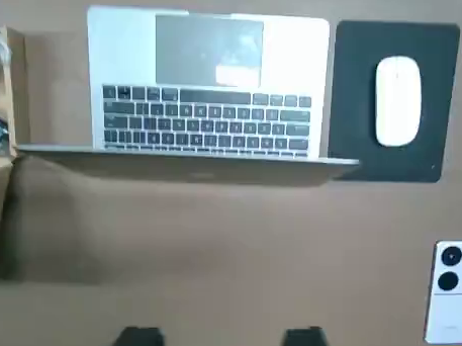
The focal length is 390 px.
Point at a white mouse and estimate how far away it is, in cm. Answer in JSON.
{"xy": [397, 98], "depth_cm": 50.2}
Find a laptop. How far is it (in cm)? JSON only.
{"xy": [207, 85], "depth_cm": 51.0}
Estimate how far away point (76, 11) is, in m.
0.489
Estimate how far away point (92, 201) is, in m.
0.545
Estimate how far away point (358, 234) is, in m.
0.569
